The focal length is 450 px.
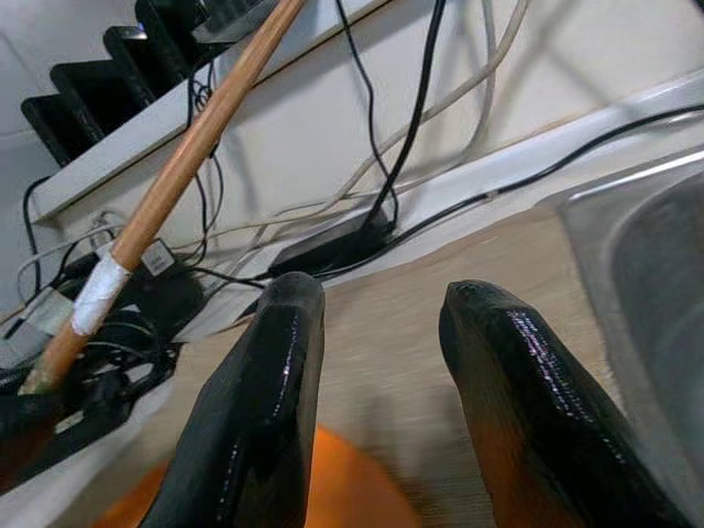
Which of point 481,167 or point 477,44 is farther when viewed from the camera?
point 481,167

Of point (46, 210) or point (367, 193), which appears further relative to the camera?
point (46, 210)

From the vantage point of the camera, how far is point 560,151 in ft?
1.327

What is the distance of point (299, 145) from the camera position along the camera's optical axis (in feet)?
1.597

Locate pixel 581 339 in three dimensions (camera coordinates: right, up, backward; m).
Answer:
(0.103, -0.037, -0.199)

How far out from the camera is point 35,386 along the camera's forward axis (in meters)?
0.151

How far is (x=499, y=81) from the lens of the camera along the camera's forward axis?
0.398 metres

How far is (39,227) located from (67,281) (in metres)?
0.190

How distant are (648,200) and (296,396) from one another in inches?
12.60

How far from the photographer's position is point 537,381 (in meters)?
0.063

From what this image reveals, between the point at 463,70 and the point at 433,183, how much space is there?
11.1 centimetres

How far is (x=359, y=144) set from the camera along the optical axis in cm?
46.6

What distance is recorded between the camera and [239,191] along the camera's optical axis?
0.542 metres

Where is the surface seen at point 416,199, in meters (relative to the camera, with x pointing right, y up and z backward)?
(0.066, 0.061, -0.465)

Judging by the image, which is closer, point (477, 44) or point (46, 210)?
point (477, 44)

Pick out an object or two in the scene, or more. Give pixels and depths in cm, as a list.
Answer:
- chopsticks (177, 182): 15.6 cm

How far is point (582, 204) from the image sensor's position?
32.5 cm
